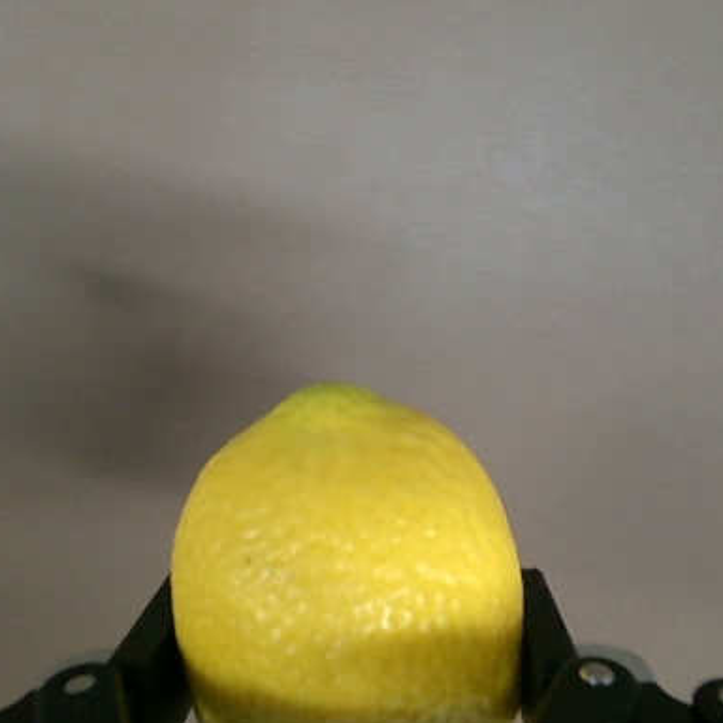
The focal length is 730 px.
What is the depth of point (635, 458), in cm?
35.2
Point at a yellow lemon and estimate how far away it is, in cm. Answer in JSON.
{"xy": [349, 580], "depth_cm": 11.6}
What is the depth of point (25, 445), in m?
0.313
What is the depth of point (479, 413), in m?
0.333
